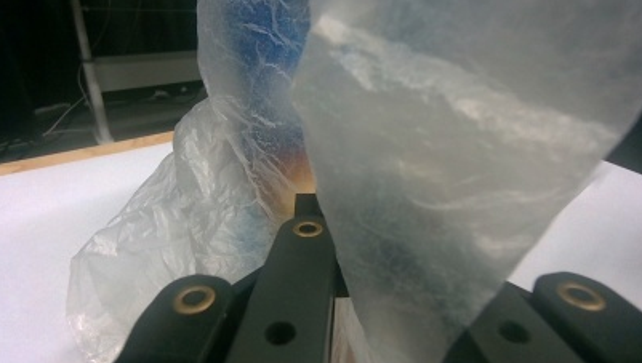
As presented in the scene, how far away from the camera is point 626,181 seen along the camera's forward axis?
1.740ft

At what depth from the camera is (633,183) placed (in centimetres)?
53.0

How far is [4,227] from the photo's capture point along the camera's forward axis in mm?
279

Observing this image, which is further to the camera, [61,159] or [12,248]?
[61,159]

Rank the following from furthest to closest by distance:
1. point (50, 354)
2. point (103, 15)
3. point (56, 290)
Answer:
point (103, 15) → point (56, 290) → point (50, 354)

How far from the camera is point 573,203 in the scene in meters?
0.45

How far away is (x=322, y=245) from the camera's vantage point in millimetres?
74

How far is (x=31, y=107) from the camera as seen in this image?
1.39 m

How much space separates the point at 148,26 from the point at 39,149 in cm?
70.3

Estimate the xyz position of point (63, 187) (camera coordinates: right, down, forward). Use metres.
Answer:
(-0.246, 0.006, 0.331)

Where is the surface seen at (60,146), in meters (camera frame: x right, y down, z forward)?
(-1.138, -0.153, 1.515)

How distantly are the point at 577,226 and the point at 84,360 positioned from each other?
19.35 inches

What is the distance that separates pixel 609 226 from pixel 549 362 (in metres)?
0.49

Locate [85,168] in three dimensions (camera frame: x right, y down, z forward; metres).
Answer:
(-0.245, -0.013, 0.362)

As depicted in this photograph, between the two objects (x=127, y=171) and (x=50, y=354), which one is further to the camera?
(x=127, y=171)

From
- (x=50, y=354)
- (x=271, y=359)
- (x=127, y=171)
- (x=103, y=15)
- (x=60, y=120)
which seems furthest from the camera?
(x=60, y=120)

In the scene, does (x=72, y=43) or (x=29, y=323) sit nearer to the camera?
(x=29, y=323)

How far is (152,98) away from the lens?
177.6 cm

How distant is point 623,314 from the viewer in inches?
2.18

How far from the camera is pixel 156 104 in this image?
1.80m

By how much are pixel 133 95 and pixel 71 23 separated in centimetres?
38.6

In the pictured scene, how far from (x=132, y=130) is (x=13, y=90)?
1.422 feet

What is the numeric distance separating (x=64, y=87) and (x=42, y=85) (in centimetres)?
7.4
